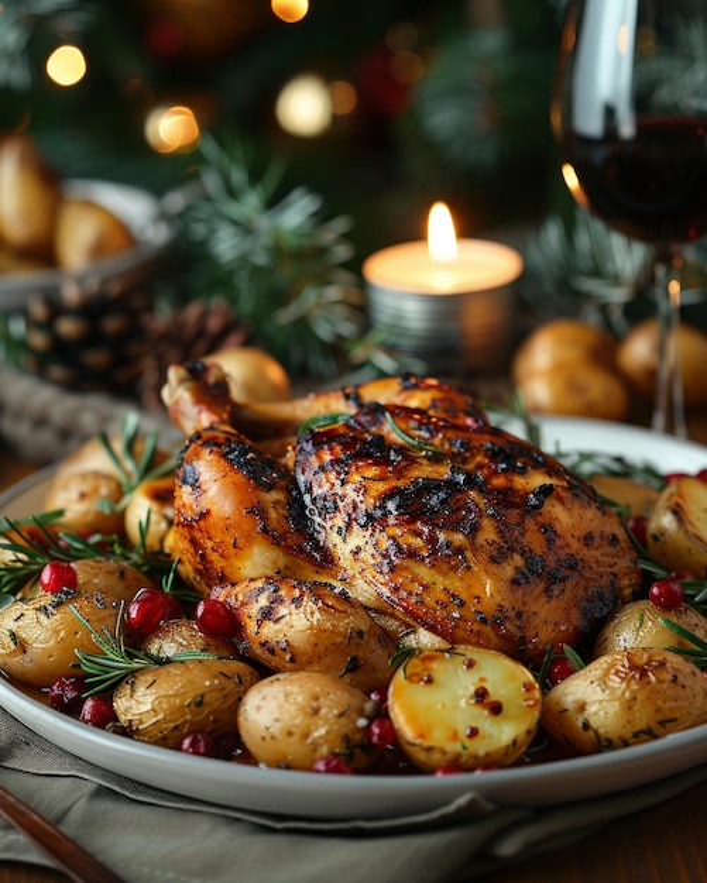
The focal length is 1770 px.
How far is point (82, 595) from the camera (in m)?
0.609
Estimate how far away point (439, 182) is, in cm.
120.4
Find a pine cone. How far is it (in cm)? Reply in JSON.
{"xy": [88, 336], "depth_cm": 87.8}
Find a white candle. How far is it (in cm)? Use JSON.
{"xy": [443, 265], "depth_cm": 90.2}
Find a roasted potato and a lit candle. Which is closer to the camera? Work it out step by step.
Roasted potato: pixel (308, 629), depth ≈ 57.4 cm
Lit candle: pixel (445, 298), depth ≈ 85.8 cm
Compare the depths: 57.4 < 85.8
Closer: roasted potato
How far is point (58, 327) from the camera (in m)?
0.880
